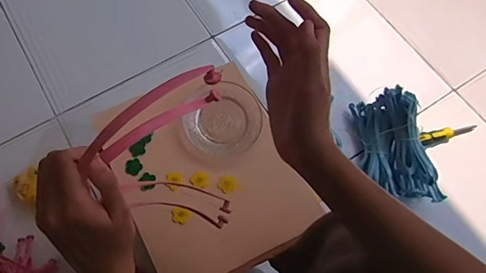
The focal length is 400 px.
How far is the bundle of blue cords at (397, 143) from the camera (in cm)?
77.5
